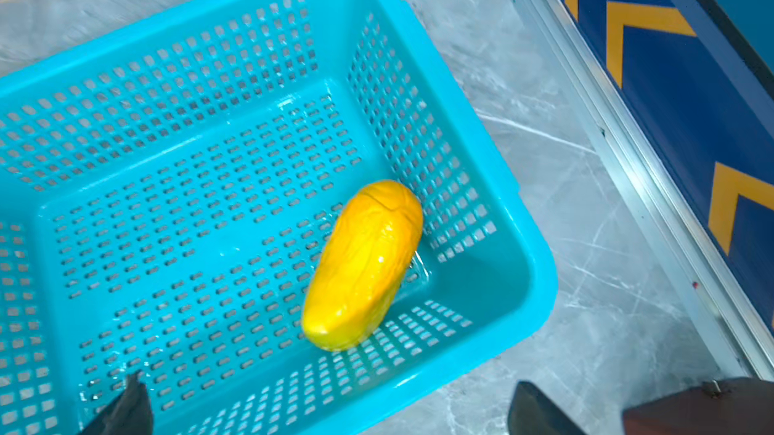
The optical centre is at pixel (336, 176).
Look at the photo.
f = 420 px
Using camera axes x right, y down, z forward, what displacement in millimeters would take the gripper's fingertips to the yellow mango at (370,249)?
(25, -1, 177)
